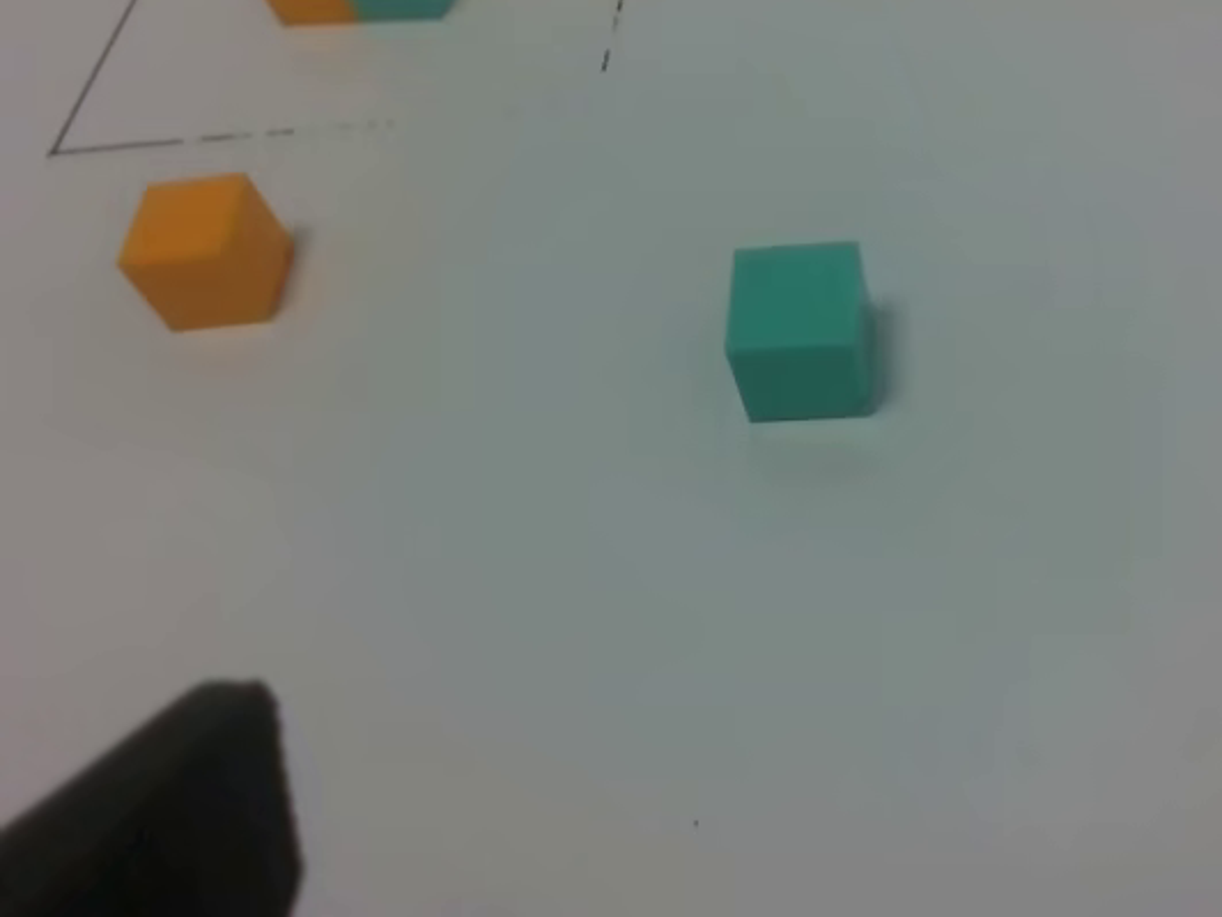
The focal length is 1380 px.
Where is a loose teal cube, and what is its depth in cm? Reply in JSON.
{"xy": [802, 332], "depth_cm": 40.6}
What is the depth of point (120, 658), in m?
0.419
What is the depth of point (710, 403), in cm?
44.3
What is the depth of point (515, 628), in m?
0.402
